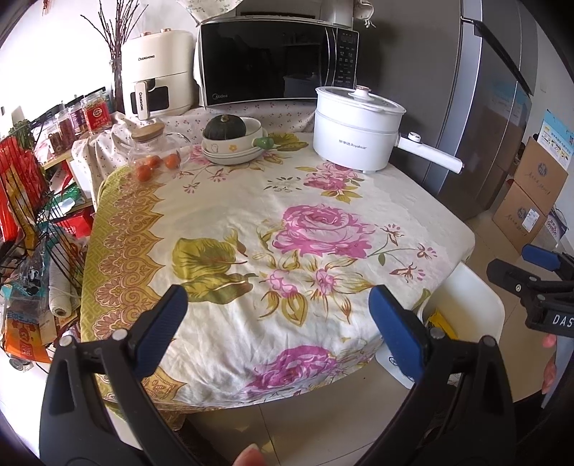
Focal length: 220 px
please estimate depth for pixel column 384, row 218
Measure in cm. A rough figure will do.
It's roughly 39 cm from the lens.
